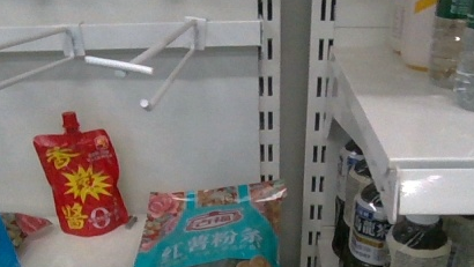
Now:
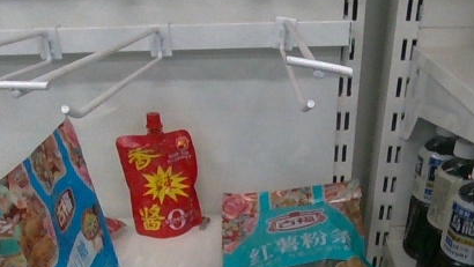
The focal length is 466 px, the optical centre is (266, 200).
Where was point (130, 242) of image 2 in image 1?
[54, 240]
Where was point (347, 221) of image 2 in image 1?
[263, 220]
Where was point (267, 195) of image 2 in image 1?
[194, 195]
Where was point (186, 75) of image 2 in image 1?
[105, 75]
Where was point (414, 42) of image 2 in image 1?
[330, 41]
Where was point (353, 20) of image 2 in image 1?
[268, 19]
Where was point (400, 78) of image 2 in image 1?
[320, 77]
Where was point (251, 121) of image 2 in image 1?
[174, 121]
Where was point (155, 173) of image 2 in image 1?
[75, 172]
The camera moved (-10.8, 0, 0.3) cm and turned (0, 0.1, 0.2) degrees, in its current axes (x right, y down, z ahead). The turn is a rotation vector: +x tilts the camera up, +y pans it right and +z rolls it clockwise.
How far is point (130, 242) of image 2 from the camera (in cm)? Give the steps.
Match in image 1: (54, 240)
Lens distortion: small
Corrected for the turn = (54, 240) rotated by (0, -0.1, -0.2) degrees = (53, 241)
Parallax in x = 53 - 130 = -77 px
Pixels from centre = 53 - 266 = -213 px
Depth = (focal length · move right - pixels from centre · move ahead) / parallax = (466 · (-10.8) - (-213) · 0.3) / (-77) = (-5032.8 - (-63.9)) / (-77) = -4968.9 / (-77) = 64.5 cm
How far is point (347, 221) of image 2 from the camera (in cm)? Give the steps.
Match in image 1: (263, 220)
Lens distortion: small
Corrected for the turn = (263, 220) rotated by (0, -0.1, -0.2) degrees = (262, 220)
Parallax in x = 262 - 347 = -85 px
Pixels from centre = 262 - 266 = -4 px
Depth = (focal length · move right - pixels from centre · move ahead) / parallax = (466 · (-10.8) - (-4) · 0.3) / (-85) = (-5032.8 - (-1.2)) / (-85) = -5031.6 / (-85) = 59.2 cm
